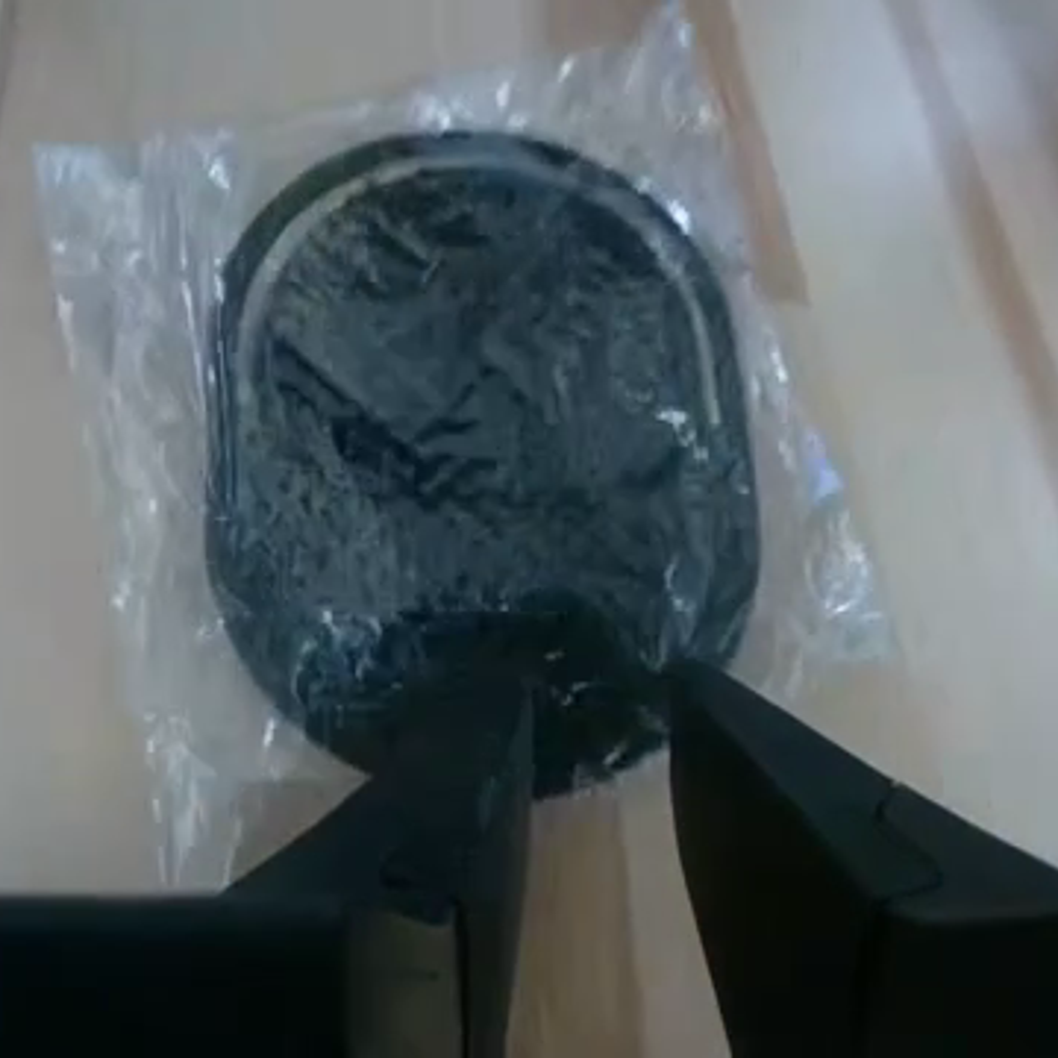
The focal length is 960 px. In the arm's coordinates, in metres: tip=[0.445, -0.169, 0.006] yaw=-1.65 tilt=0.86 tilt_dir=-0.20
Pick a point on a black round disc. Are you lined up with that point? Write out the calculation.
Black round disc: at (483, 483)
Going straight down, the gripper lands at: (600, 724)
Offset right in the picture ≈ -0.015 m
Offset up in the picture ≈ 0.031 m
Picture right, in the arm's axes = (cos(yaw), sin(yaw)) = (cos(-1.65), sin(-1.65)) = (-0.079, -0.997)
Picture up, in the arm's axes = (-sin(yaw), cos(yaw)) = (0.997, -0.079)
Move = offset right * picture right + offset up * picture up = -0.015 * (-0.079, -0.997) + 0.031 * (0.997, -0.079) = (0.032, 0.013) m
Goal = tip + move = (0.445, -0.169) + (0.032, 0.013) = (0.477, -0.156) m
Distance to move = sqrt(0.032^2 + 0.013^2) = 0.035 m
Lined up (within 0.02 m)? 0.035 >= 0.02, so no
